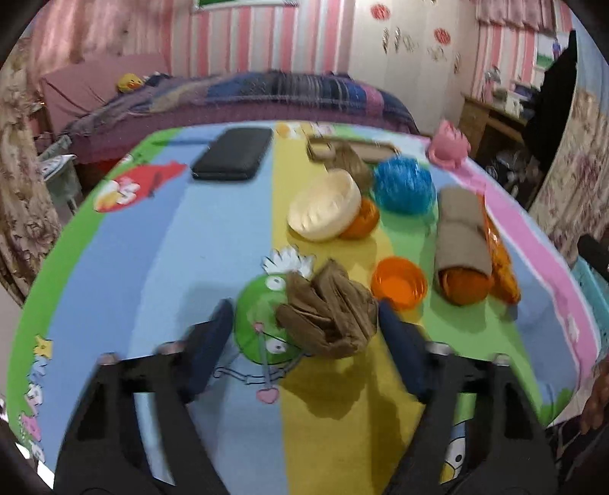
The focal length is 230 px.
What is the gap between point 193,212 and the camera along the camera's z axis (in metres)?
0.205

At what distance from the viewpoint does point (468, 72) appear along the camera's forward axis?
1.715 metres

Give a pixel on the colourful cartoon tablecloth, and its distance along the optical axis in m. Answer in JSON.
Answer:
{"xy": [152, 248], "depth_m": 0.168}

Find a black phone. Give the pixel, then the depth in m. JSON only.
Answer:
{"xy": [231, 154], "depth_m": 0.272}

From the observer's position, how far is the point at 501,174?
1373mm

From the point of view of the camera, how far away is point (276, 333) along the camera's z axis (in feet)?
0.425

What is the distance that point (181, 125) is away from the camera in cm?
93.8

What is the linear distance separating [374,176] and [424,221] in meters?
0.070

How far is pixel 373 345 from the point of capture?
127mm

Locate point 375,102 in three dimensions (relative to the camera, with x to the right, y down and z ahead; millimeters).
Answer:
(338, -663, 940)

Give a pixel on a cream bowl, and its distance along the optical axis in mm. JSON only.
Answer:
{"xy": [324, 209], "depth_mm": 181}

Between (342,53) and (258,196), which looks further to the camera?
(342,53)

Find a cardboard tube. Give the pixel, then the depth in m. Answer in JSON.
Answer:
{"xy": [461, 232], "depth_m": 0.158}

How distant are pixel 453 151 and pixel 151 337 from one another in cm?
47.7

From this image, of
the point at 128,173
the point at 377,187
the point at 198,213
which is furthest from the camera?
the point at 128,173

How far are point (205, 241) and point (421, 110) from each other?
9.279ft

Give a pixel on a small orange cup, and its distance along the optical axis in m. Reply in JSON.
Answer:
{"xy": [399, 288], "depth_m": 0.157}

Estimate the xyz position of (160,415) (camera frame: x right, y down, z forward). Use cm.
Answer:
(-3.8, 4.6, 4.1)

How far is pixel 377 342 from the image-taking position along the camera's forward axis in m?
0.128

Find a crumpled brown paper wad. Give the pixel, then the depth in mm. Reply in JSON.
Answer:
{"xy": [327, 316], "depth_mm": 102}

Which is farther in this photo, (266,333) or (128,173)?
(128,173)

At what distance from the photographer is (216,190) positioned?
0.233 metres

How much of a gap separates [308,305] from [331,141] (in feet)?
1.013
